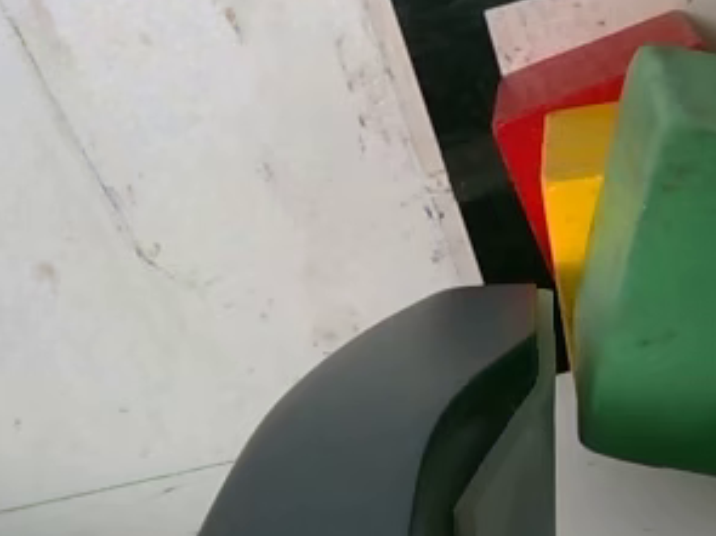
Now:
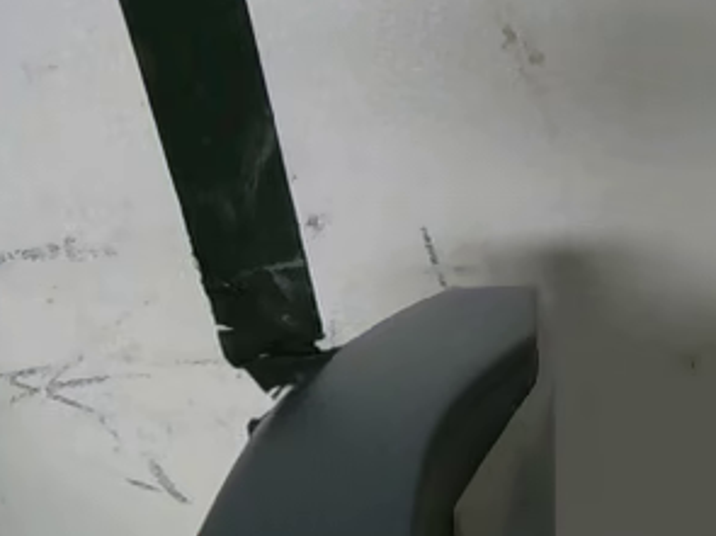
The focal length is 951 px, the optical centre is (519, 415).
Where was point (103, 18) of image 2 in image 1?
out of view
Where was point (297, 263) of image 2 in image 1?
out of view
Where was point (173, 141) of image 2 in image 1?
out of view
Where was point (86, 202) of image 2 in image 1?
out of view
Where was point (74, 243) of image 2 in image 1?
out of view
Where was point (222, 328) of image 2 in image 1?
out of view
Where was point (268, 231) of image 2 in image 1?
out of view
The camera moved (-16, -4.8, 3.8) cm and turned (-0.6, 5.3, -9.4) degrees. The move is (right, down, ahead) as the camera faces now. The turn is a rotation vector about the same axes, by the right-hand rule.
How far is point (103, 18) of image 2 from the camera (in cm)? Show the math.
In image 1: out of view, so can't triangulate
Depth ≈ 14.8 cm
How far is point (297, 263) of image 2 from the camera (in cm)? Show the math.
In image 1: out of view, so can't triangulate
Depth ≈ 17.0 cm
